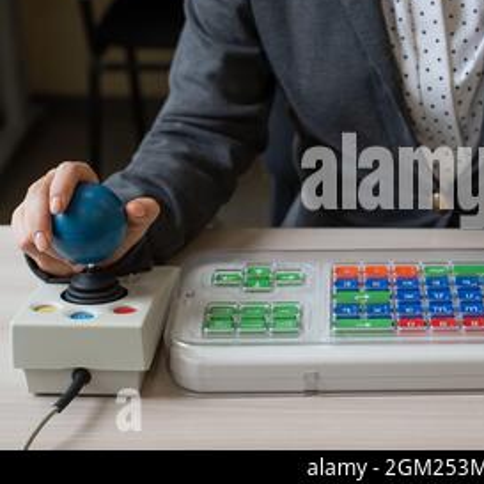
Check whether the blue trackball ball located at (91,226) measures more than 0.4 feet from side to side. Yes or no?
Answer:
no
